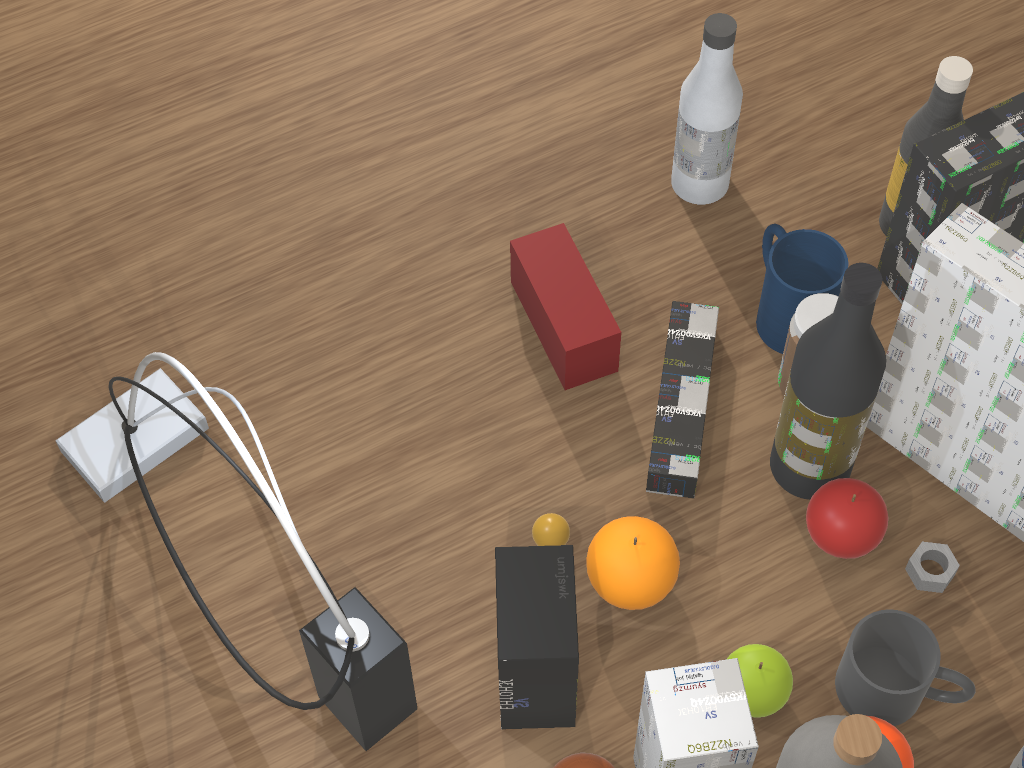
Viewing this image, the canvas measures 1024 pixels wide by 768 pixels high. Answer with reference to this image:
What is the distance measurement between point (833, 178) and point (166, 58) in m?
0.73

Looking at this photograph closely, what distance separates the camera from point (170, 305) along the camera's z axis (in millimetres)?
1701

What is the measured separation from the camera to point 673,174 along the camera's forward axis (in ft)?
5.76

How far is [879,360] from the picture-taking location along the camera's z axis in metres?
1.42

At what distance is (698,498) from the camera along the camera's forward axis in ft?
5.19

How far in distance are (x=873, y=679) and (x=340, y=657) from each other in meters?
0.47

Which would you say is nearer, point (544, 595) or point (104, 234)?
point (544, 595)

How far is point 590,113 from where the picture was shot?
1824 mm

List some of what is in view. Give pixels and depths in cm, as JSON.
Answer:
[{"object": "mug", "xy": [896, 666], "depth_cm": 148.8}, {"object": "bottle", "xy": [708, 117], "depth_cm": 164.3}]

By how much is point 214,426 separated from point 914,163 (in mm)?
696

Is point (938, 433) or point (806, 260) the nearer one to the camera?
point (938, 433)

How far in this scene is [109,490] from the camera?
157.5 centimetres

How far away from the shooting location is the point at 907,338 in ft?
4.84

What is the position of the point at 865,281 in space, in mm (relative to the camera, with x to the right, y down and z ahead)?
(277, -80, 1340)

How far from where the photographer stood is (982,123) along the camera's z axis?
1550 mm

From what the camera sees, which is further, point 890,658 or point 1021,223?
point 1021,223

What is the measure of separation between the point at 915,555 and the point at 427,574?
1.433 ft

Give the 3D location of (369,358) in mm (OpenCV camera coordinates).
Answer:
(-139, -25, 1665)
